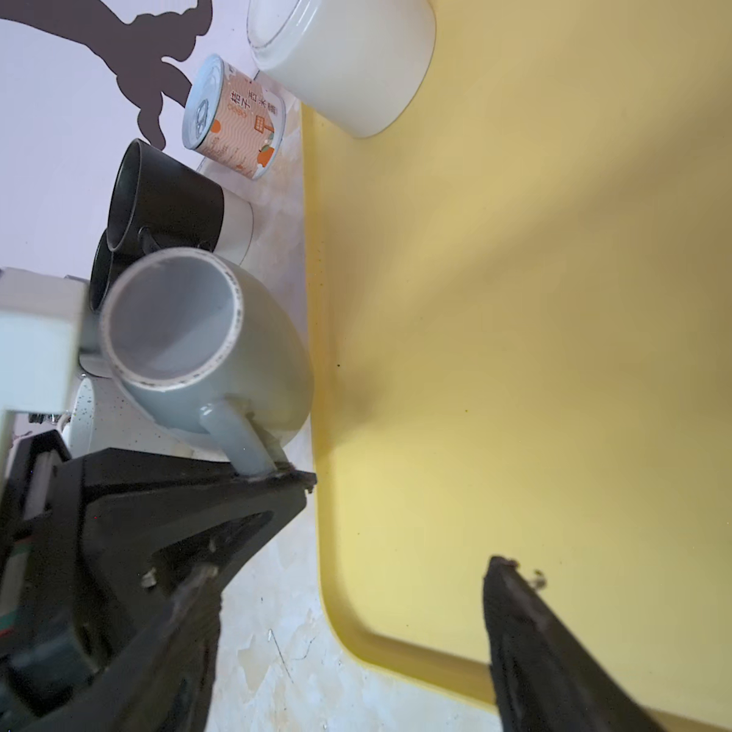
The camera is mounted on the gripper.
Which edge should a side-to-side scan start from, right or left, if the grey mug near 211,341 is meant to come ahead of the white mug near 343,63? Left.
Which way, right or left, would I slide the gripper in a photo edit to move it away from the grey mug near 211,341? Right.
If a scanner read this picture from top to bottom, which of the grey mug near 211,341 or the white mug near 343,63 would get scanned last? The grey mug.
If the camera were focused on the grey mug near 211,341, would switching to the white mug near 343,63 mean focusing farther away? Yes.
